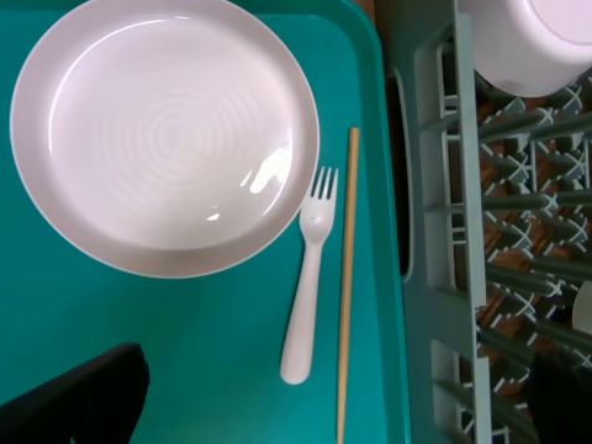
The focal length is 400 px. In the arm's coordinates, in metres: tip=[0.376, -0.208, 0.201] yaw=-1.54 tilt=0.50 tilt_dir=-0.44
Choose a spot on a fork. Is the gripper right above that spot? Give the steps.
Fork: at (317, 213)
Where the gripper would land: (269, 265)
Offset right in the picture: about 0.033 m
Offset up in the picture: about 0.038 m
Picture right, in the arm's axes = (cos(yaw), sin(yaw)) = (cos(-1.54), sin(-1.54)) = (0.031, -1.000)
Picture up, in the arm's axes = (-sin(yaw), cos(yaw)) = (1.000, 0.031)
Move = offset right * picture right + offset up * picture up = 0.033 * (0.031, -1.000) + 0.038 * (1.000, 0.031) = (0.039, -0.032) m
Target = tip + move = (0.376, -0.208) + (0.039, -0.032) = (0.415, -0.240) m
Length of the move = sqrt(0.039^2 + (-0.032)^2) = 0.050 m
Lined up (within 0.02 m)? 0.050 >= 0.02, so no
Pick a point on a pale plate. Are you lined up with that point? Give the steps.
Pale plate: at (163, 125)
Where the gripper would land: (269, 265)
Offset right in the picture: about -0.072 m
Offset up in the picture: about 0.097 m
Picture right, in the arm's axes = (cos(yaw), sin(yaw)) = (cos(-1.54), sin(-1.54)) = (0.031, -1.000)
Picture up, in the arm's axes = (-sin(yaw), cos(yaw)) = (1.000, 0.031)
Move = offset right * picture right + offset up * picture up = -0.072 * (0.031, -1.000) + 0.097 * (1.000, 0.031) = (0.095, 0.075) m
Target = tip + move = (0.376, -0.208) + (0.095, 0.075) = (0.471, -0.133) m
Length of the move = sqrt(0.095^2 + 0.075^2) = 0.121 m
Lined up (within 0.02 m)? 0.121 >= 0.02, so no
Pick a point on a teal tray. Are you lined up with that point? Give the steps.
Teal tray: at (43, 307)
Where the gripper would land: (269, 265)
Offset right in the picture: about -0.147 m
Offset up in the picture: about -0.025 m
Picture right, in the arm's axes = (cos(yaw), sin(yaw)) = (cos(-1.54), sin(-1.54)) = (0.031, -1.000)
Picture up, in the arm's axes = (-sin(yaw), cos(yaw)) = (1.000, 0.031)
Move = offset right * picture right + offset up * picture up = -0.147 * (0.031, -1.000) + (-0.025) * (1.000, 0.031) = (-0.030, 0.146) m
Target = tip + move = (0.376, -0.208) + (-0.030, 0.146) = (0.346, -0.062) m
Length of the move = sqrt((-0.030)^2 + 0.146^2) = 0.149 m
Lined up (within 0.02 m)? 0.149 >= 0.02, so no
